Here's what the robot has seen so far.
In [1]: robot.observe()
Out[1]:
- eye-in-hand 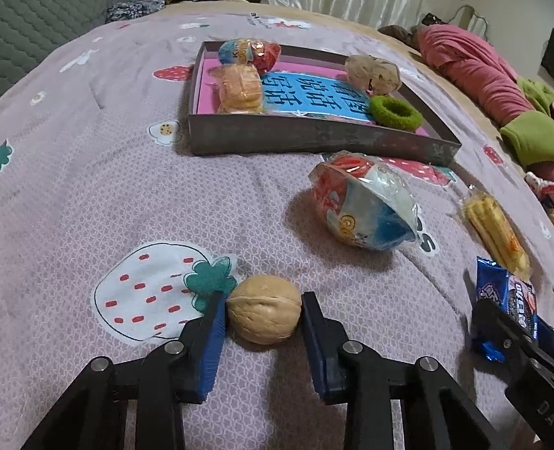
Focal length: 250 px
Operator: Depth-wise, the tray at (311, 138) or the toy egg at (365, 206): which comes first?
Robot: toy egg
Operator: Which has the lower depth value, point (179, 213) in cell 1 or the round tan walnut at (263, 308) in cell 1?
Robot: round tan walnut at (263, 308) in cell 1
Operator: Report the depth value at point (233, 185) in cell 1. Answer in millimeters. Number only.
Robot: 172
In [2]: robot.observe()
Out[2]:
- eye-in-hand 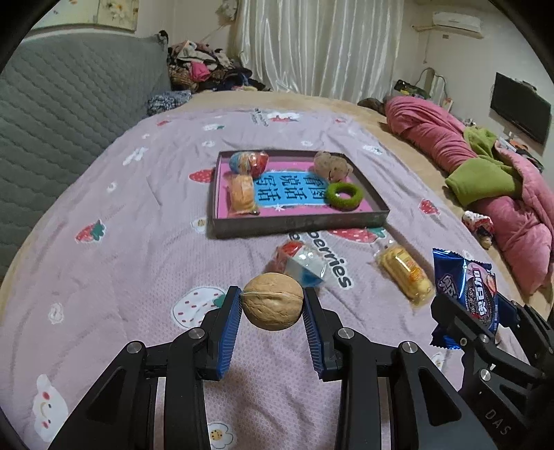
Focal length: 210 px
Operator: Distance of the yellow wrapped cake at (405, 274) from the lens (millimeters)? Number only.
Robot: 247
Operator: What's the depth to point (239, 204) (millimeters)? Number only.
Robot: 339
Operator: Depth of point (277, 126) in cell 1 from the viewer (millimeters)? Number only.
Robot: 194
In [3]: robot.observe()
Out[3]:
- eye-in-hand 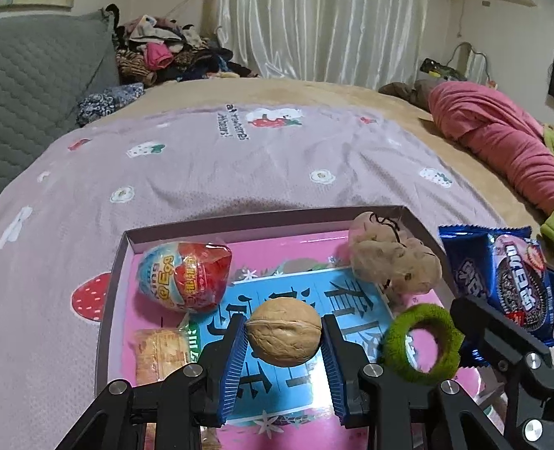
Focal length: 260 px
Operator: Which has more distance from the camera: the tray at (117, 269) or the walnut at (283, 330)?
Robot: tray
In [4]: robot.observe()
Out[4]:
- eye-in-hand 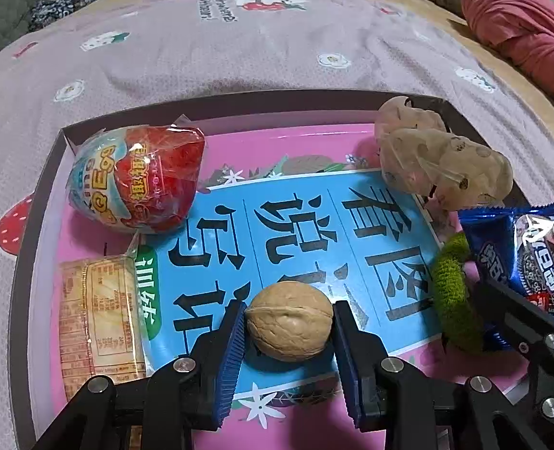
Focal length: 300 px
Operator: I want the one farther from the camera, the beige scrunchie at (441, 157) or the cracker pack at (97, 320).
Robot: beige scrunchie
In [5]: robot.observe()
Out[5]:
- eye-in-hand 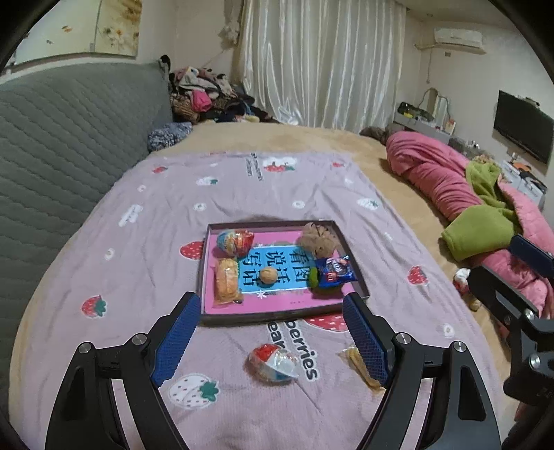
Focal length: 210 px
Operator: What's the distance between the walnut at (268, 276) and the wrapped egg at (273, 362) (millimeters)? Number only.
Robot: 167
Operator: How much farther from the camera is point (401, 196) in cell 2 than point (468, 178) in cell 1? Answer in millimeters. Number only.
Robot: 195
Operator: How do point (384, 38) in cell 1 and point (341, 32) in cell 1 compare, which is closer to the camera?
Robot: point (341, 32) in cell 1
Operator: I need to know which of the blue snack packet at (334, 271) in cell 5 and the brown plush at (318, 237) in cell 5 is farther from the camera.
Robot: brown plush
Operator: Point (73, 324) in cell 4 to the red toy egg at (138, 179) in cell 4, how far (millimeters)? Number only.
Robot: 68
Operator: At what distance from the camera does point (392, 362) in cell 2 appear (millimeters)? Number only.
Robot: 62
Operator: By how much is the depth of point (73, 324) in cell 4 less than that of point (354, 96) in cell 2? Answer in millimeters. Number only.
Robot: 2226
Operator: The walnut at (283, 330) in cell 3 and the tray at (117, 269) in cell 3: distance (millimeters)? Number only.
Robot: 167
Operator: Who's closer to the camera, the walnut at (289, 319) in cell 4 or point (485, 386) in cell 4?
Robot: point (485, 386) in cell 4
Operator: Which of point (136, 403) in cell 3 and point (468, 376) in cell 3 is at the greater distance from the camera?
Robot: point (468, 376) in cell 3
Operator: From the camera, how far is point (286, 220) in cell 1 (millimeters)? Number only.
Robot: 159
